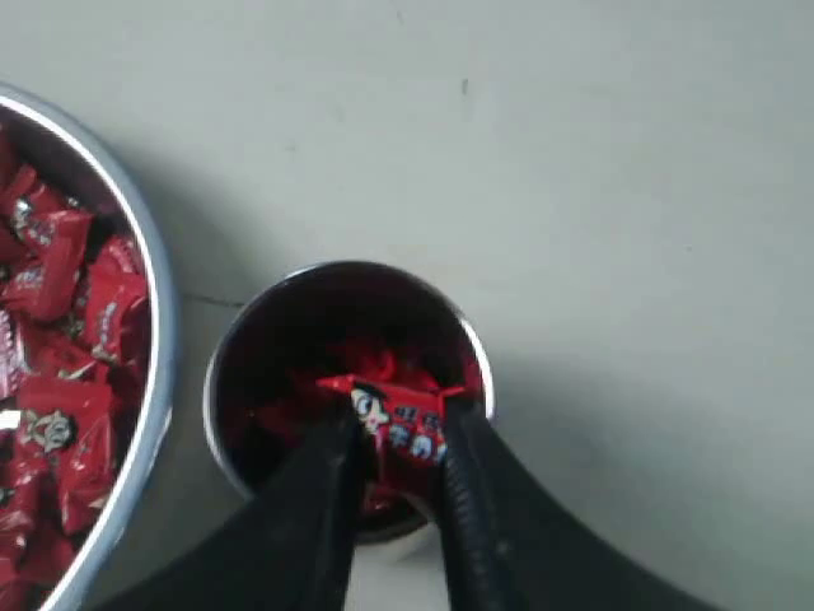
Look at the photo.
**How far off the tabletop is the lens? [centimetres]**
22

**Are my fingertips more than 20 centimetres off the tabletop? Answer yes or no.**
No.

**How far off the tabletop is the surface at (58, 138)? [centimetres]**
3

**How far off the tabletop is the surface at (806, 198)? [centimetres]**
0

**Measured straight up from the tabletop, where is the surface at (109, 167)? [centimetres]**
4

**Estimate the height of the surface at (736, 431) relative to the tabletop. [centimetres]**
0

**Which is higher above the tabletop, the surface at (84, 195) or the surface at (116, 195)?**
surface at (116, 195)

